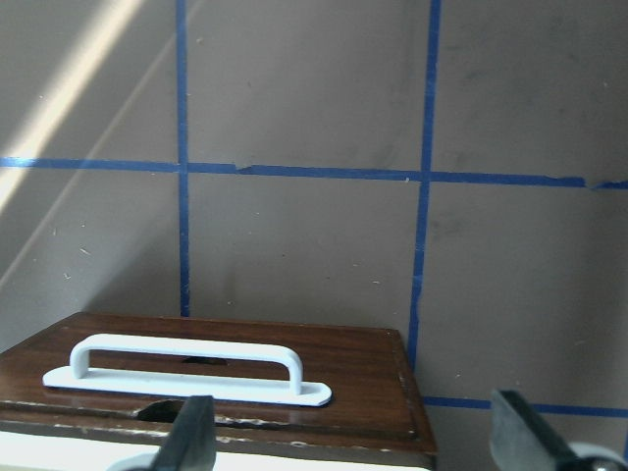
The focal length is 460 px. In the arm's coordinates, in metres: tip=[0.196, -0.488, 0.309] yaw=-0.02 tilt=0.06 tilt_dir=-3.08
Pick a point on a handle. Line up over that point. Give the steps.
Handle: at (258, 352)
Going straight down, the gripper lands at: (347, 261)
Offset right in the image: about -0.065 m
Offset up in the image: about -0.042 m
Image right, in the arm's axes = (cos(yaw), sin(yaw)) = (cos(-0.02), sin(-0.02)) = (1.000, -0.020)
Image up, in the arm's axes = (-sin(yaw), cos(yaw)) = (0.020, 1.000)
Move = offset right * image right + offset up * image up = -0.065 * (1.000, -0.020) + (-0.042) * (0.020, 1.000) = (-0.066, -0.041) m
Target = tip + move = (0.196, -0.488) + (-0.066, -0.041) = (0.130, -0.529) m
Distance to move = sqrt((-0.066)^2 + (-0.041)^2) = 0.078 m
Already lined up (within 0.02 m)? 0.078 >= 0.02, so no
